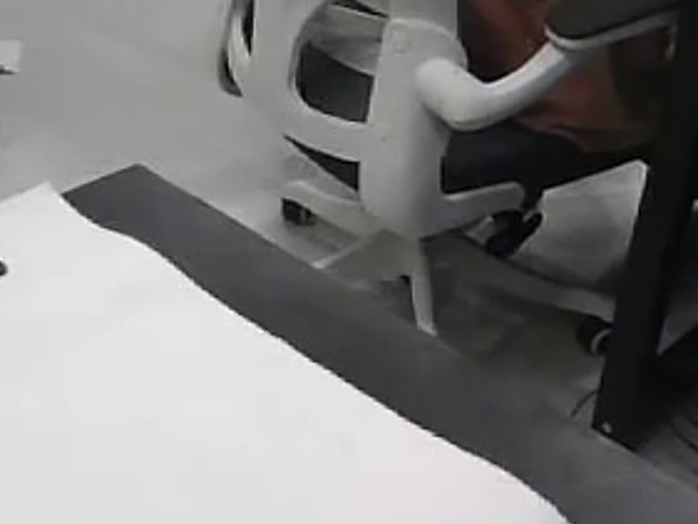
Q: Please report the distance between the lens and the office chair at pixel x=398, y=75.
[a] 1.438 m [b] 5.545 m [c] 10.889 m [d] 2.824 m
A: a
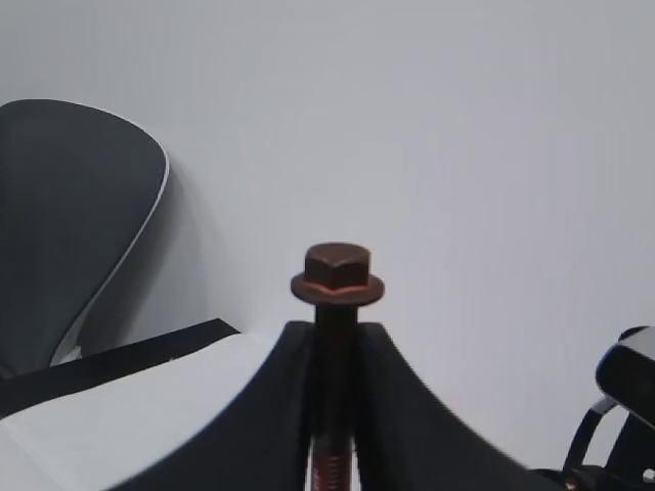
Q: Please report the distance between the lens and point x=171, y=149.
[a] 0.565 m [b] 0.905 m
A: b
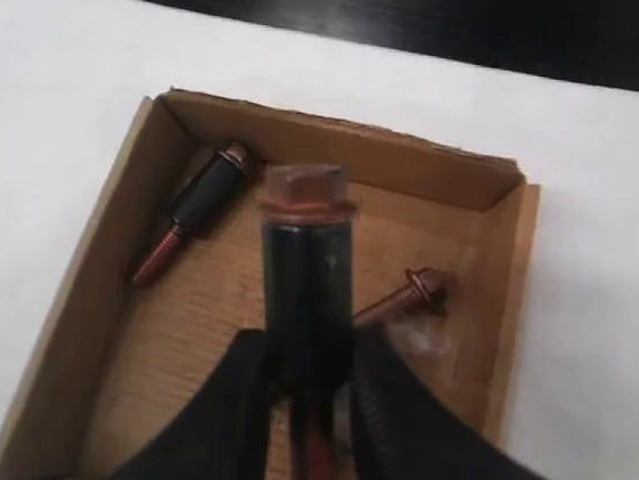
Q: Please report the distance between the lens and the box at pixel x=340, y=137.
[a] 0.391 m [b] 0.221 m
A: b
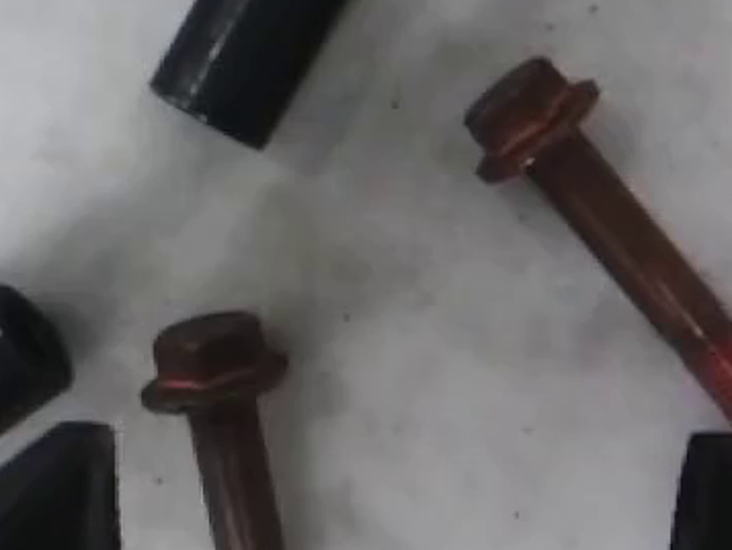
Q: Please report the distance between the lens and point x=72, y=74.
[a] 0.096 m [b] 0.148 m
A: b
